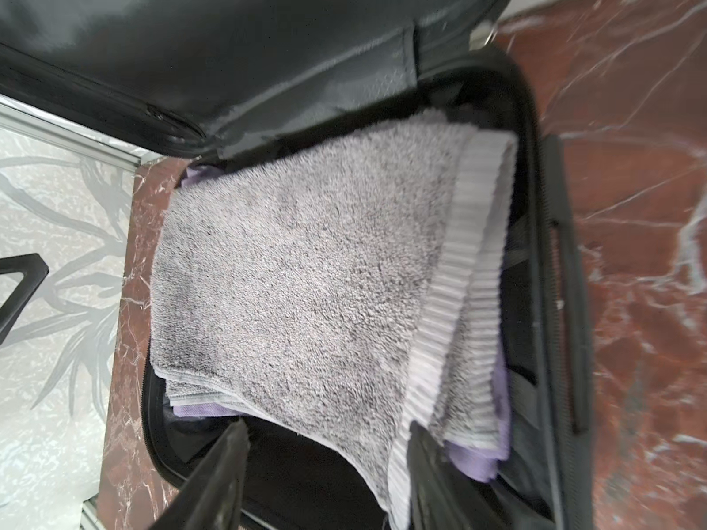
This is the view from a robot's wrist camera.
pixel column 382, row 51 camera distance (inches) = 8.3
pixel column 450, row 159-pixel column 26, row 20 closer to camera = pixel column 450, row 159
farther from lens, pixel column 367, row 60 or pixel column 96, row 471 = pixel column 96, row 471
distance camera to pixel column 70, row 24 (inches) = 7.3
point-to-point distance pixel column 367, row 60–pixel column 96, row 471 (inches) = 36.4
